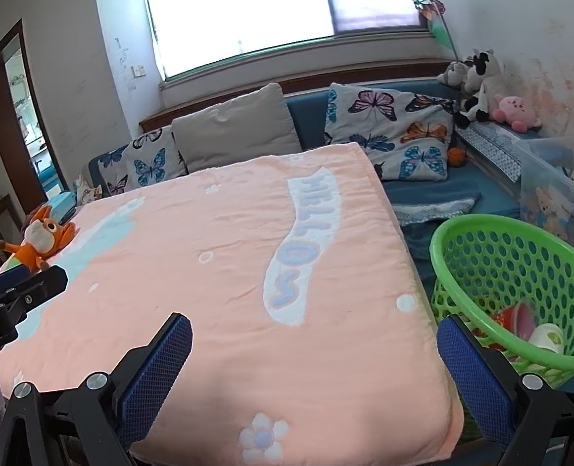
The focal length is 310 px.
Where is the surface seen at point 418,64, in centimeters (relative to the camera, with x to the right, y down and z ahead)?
(74.3, -98.3, 145.0)

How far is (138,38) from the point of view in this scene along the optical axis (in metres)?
1.716

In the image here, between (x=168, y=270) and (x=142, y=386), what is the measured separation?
0.402m

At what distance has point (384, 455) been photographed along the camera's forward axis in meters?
0.180

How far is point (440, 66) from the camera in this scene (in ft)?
4.673

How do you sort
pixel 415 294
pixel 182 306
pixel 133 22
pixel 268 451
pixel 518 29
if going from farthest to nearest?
pixel 133 22, pixel 518 29, pixel 182 306, pixel 415 294, pixel 268 451

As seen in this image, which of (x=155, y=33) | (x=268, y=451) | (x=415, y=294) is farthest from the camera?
(x=155, y=33)

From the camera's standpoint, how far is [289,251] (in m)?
0.419

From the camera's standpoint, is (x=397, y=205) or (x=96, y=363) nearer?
(x=96, y=363)

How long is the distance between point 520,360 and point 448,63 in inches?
70.55

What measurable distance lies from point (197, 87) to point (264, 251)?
2047 millimetres

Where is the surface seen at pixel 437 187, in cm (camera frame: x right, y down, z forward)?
(56.3, -17.4, 103.8)

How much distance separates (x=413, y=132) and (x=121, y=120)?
169.1 centimetres

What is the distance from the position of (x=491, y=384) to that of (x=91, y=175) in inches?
83.16

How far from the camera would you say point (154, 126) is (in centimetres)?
181.1

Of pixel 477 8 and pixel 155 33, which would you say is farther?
pixel 155 33

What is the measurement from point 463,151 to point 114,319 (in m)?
1.380

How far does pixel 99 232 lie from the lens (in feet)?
2.176

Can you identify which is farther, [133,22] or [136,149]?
[133,22]

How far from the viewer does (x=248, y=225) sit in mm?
505

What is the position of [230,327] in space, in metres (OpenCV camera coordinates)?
(-0.063, 0.104, 0.322)

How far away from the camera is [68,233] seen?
67.5 centimetres

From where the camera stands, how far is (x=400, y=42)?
171.3 cm
